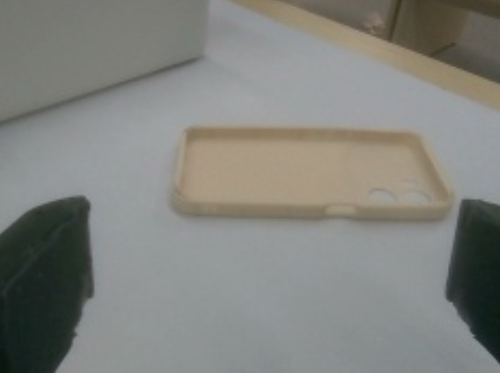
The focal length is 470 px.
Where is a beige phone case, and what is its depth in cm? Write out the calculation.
Pixel: (254, 172)
Edge pixels: (177, 170), (441, 174)
Apparent size = √((441 − 177)² + (174 − 170)²) = 264 px
True size ≈ 16.8 cm
Depth = focal length × true size ÷ apparent size = 470 × 16.8 ÷ 264 = 29.9 cm
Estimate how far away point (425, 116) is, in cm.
36.1
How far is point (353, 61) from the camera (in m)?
0.433
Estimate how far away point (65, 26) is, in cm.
32.5
